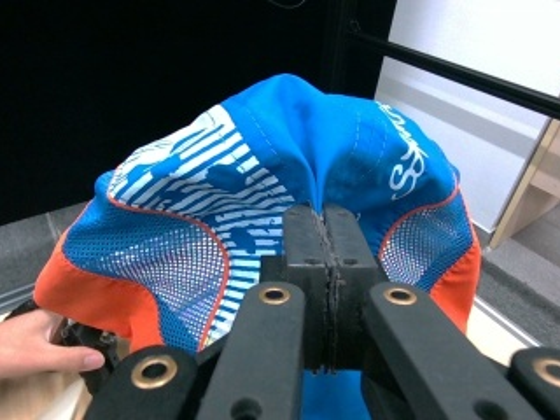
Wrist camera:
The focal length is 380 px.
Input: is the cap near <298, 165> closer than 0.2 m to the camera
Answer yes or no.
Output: Yes
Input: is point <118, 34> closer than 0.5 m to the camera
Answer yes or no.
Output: No
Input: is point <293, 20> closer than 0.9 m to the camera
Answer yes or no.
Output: No
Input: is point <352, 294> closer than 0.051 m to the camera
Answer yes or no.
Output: No
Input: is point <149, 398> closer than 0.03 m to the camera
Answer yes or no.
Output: No
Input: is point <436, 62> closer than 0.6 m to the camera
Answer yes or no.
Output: No
